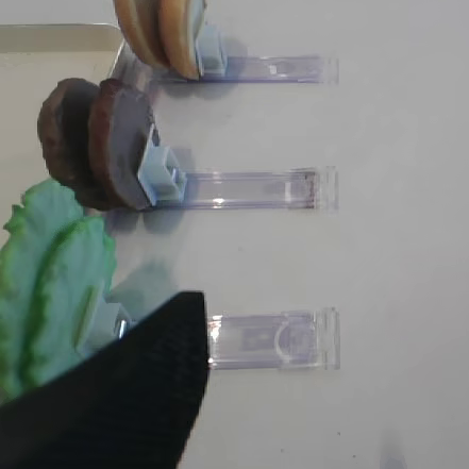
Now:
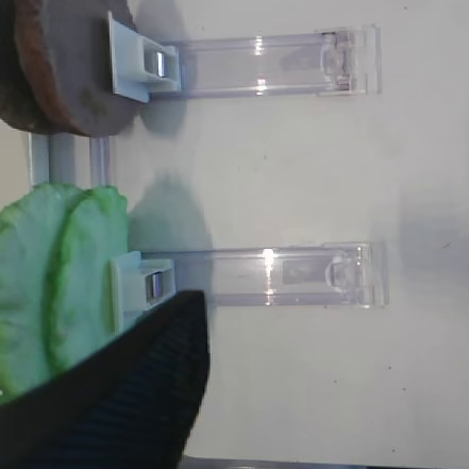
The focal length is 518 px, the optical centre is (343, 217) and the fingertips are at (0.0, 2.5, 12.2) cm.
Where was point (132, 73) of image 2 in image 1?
[154, 168]
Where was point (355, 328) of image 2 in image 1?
[306, 391]
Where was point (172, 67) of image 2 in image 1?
[180, 183]
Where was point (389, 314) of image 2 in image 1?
[341, 377]
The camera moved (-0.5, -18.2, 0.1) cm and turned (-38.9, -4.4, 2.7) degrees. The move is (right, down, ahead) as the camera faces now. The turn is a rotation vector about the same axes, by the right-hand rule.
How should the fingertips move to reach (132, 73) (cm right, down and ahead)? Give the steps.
In image 1: (154, 168)
Lens distortion: small
Without the rotation = (154, 168) rotated by (38.9, 4.4, -2.7) degrees = (125, -265)
Disparity in y = -265 − 73 = -338 px
Pixels from centre = -265 − 217 = -482 px
Depth = (focal length × move down − pixels from centre × move ahead) ÷ disparity = (518 × (-18.2) − (-482) × 0.1) ÷ (-338) = (-9427.6 − (-48.2)) ÷ (-338) = -9379.4 ÷ (-338) = 27.7 cm
Right of the camera = (x − centre x) × depth ÷ focal length = (132 − 343) × 27.7 ÷ 518 = -11.3 cm
Down from the camera = (y − centre y) × depth ÷ focal length = (73 − 217) × 27.7 ÷ 518 = -7.7 cm
Offset = (right, down, depth) − fingertips = (-11.3, -7.7, 27.7) − (0.0, 2.5, 12.2) = (-11.3, -10.2, 15.5) cm
Would closing now pinch that exact spot? no
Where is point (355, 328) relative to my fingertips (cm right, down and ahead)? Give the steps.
In image 1: (306, 391)
Lens distortion: small
Without the rotation = (306, 391) rotated by (38.9, 4.4, -2.7) degrees = (347, 26)
Disparity in y = 26 − 328 = -302 px
Pixels from centre = 26 − 217 = -191 px
Depth = (focal length × move down − pixels from centre × move ahead) ÷ disparity = (518 × (-18.2) − (-191) × 0.1) ÷ (-302) = (-9427.6 − (-19.1)) ÷ (-302) = -9408.5 ÷ (-302) = 31.2 cm
Right of the camera = (x − centre x) × depth ÷ focal length = (355 − 343) × 31.2 ÷ 518 = 0.7 cm
Down from the camera = (y − centre y) × depth ÷ focal length = (328 − 217) × 31.2 ÷ 518 = 6.7 cm
Offset = (right, down, depth) − fingertips = (0.7, 6.7, 31.2) − (0.0, 2.5, 12.2) = (0.7, 4.2, 19.0) cm
Would closing now pinch that exact spot? no
